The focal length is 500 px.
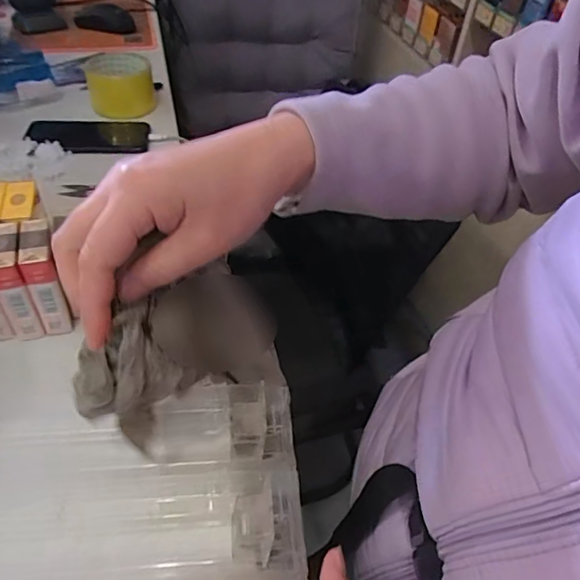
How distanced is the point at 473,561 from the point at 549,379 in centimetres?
8.6

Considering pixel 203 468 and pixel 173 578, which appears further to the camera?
pixel 203 468

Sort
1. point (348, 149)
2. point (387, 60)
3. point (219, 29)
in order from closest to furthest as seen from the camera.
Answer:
point (348, 149) < point (219, 29) < point (387, 60)

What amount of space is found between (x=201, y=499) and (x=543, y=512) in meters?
0.222

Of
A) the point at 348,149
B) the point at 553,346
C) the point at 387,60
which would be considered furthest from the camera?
the point at 387,60

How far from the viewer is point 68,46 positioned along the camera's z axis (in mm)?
842

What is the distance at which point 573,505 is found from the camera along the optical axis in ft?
0.639

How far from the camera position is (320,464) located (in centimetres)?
118.9

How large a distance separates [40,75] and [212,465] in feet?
1.975

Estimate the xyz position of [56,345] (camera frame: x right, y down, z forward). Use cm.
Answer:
(-19.9, 4.7, 42.7)

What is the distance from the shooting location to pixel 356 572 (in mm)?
357

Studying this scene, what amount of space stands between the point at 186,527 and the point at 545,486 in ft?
0.753

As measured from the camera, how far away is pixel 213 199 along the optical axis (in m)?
0.243

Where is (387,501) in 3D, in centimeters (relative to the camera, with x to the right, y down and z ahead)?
(6.5, 14.2, 33.6)

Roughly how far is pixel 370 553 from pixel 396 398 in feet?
0.386

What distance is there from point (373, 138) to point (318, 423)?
75.3 cm

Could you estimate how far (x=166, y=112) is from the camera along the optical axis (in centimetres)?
79.4

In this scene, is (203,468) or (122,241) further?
(203,468)

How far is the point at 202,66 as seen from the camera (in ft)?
4.019

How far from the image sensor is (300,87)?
1.363 metres

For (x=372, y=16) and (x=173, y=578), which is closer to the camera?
(x=173, y=578)

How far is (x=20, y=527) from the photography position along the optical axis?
0.328 metres

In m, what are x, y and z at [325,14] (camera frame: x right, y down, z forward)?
(0.089, -0.688, 1.258)
